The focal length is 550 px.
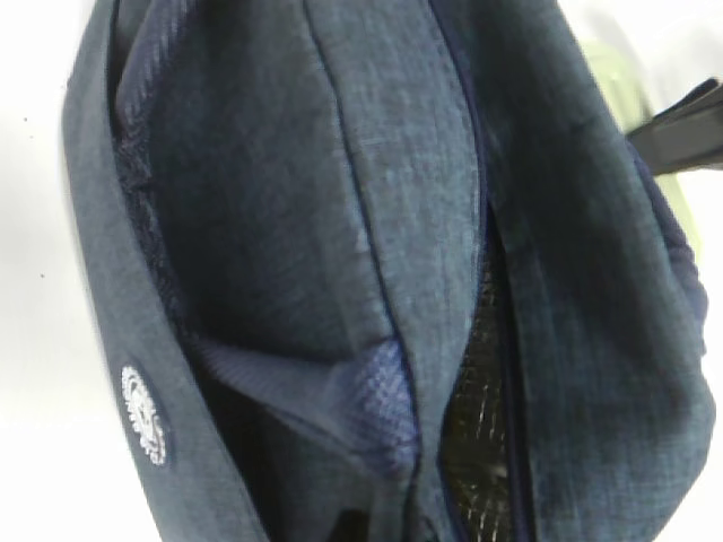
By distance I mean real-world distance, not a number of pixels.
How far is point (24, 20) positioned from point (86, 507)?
239 millimetres

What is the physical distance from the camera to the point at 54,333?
26.1 cm

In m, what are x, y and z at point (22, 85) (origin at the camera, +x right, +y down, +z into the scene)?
(-0.168, -0.083, 0.277)

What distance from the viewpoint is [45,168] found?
0.273m

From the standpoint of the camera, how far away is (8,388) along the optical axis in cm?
25.0

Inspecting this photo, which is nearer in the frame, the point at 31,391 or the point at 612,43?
the point at 31,391

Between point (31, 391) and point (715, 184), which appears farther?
point (715, 184)

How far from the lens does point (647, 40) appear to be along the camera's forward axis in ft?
1.545

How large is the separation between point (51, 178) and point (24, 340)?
78 mm

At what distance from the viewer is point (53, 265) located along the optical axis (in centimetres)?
26.6

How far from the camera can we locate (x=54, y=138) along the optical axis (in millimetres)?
278

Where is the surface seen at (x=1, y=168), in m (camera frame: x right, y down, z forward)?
(-0.171, -0.040, 0.266)

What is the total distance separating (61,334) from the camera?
0.859 ft

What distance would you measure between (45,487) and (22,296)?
0.086 m

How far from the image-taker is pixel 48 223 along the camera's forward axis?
0.269 m

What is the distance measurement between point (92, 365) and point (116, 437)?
0.036 meters

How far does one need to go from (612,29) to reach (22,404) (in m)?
0.482

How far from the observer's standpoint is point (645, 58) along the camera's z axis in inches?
18.36

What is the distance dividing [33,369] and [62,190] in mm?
86

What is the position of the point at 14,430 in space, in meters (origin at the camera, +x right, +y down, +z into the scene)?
(-0.153, 0.079, 0.247)
